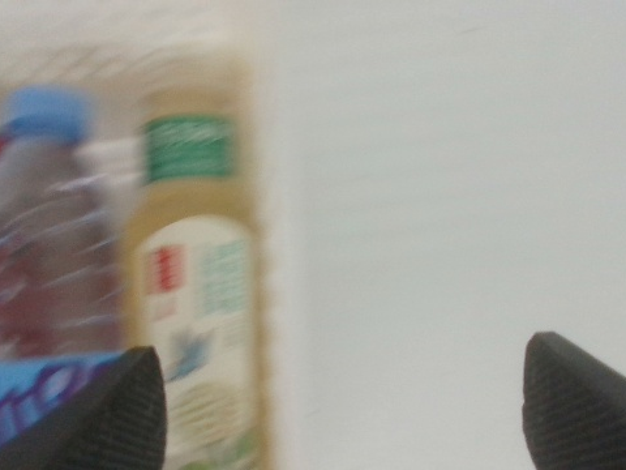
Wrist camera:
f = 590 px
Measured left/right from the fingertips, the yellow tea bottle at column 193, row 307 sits 61 mm to the left.
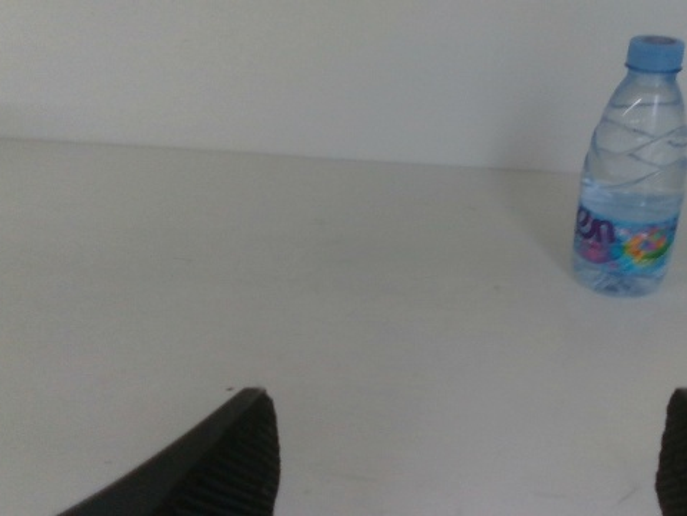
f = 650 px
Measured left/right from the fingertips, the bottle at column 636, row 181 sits 113 mm to the right.
